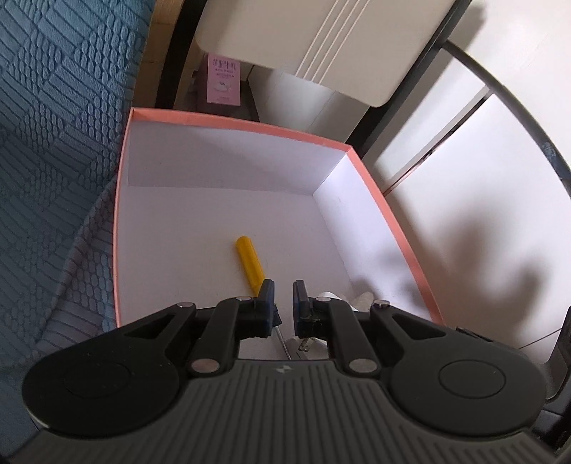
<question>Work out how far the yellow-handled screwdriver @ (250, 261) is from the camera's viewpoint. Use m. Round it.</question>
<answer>0.31 m</answer>
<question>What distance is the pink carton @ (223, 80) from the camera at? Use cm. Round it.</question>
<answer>92 cm</answer>
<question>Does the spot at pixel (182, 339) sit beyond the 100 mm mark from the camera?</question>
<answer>nope</answer>
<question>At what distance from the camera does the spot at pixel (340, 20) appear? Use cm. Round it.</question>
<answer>24 cm</answer>
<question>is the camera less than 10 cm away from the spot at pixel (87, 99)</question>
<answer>nope</answer>
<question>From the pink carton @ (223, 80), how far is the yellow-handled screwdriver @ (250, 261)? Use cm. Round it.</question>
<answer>89 cm</answer>
